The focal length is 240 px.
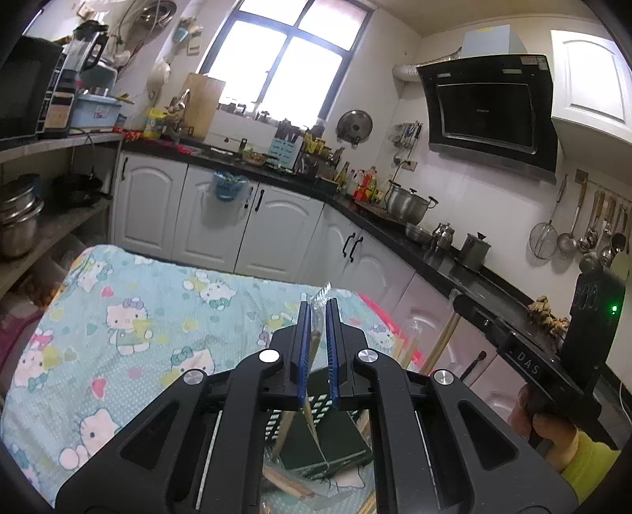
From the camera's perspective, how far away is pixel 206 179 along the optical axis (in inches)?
45.14

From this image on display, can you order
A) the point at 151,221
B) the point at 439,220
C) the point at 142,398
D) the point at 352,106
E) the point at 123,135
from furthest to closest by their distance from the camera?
the point at 352,106
the point at 439,220
the point at 151,221
the point at 123,135
the point at 142,398

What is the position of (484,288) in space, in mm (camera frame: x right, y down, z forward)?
(613, 131, 721)

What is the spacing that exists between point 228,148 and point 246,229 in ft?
2.328

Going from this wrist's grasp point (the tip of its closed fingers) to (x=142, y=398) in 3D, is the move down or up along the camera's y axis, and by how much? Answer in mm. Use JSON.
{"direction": "down", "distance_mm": 148}

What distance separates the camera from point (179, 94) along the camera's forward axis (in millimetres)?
1266

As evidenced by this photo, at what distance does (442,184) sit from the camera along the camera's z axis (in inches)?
51.94

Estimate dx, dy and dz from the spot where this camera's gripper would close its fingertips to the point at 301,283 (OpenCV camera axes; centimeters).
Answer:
(-8.7, 16.0, 138.7)

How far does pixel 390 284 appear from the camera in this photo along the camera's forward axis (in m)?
0.844

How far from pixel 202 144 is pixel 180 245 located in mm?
764

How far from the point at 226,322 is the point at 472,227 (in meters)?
1.237

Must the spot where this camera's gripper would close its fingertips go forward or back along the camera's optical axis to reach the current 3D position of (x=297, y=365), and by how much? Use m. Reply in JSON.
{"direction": "back", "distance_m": 0.053}

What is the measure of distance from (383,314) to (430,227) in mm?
930

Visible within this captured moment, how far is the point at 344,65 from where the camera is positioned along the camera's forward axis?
1627 mm

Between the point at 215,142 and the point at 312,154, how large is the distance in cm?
73.1

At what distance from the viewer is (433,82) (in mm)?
1060

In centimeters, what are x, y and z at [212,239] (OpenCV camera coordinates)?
(-59.2, -7.6, 131.6)

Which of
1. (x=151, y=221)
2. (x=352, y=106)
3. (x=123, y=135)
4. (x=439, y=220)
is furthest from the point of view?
(x=352, y=106)

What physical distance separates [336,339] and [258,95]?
199.7cm

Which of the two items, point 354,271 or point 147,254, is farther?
point 147,254

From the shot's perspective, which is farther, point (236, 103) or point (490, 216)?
point (236, 103)

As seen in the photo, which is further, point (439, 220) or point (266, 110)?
point (266, 110)

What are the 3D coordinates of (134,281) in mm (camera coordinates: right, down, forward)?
(-356, 57, 380)

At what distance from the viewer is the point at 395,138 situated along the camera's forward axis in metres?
1.747

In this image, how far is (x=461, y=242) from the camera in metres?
1.145

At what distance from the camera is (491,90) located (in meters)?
0.742

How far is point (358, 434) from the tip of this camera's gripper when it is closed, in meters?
0.160
